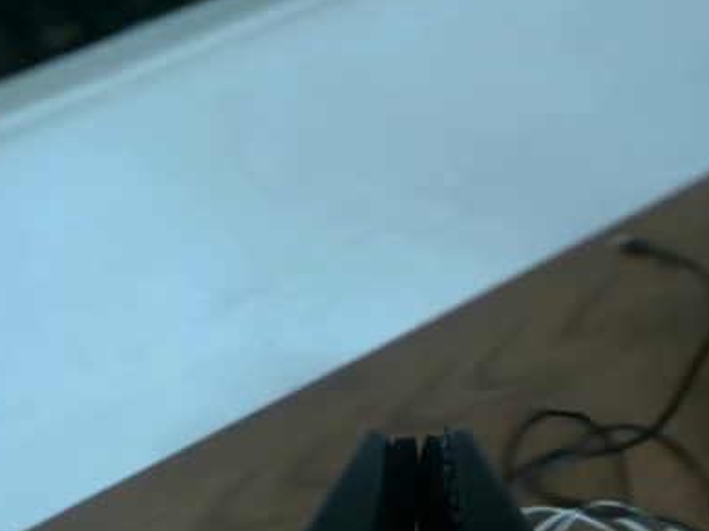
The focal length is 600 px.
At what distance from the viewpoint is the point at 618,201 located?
66.3 cm

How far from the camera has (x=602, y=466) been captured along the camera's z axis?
47.5 centimetres

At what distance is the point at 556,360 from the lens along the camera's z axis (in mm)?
567

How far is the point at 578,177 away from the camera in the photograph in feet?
2.05

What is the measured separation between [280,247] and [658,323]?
0.37m

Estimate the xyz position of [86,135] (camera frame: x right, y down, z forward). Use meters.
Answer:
(-0.195, -0.096, 0.455)

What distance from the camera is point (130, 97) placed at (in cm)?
45.2

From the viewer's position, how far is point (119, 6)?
1.592ft

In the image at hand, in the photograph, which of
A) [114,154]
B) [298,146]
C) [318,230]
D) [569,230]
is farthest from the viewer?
[569,230]

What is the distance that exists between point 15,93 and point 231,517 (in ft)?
1.30

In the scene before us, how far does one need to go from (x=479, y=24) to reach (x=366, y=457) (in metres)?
0.49

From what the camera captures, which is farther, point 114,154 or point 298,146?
point 298,146

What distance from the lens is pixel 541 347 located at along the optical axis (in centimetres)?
58.6

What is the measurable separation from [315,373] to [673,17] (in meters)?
0.52

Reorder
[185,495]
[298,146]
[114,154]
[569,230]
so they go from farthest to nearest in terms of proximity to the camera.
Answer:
[569,230], [185,495], [298,146], [114,154]

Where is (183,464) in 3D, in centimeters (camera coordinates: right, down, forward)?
(-17.2, 20.3, 63.2)

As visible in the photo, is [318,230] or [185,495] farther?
[185,495]

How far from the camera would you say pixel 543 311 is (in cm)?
62.0

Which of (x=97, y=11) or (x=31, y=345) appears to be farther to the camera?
(x=31, y=345)

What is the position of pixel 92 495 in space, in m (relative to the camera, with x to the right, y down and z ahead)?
(-0.266, 0.236, 0.642)

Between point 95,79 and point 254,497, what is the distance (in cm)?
38.5

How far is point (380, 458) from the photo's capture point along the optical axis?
0.271 ft

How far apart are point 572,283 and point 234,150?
0.38 meters
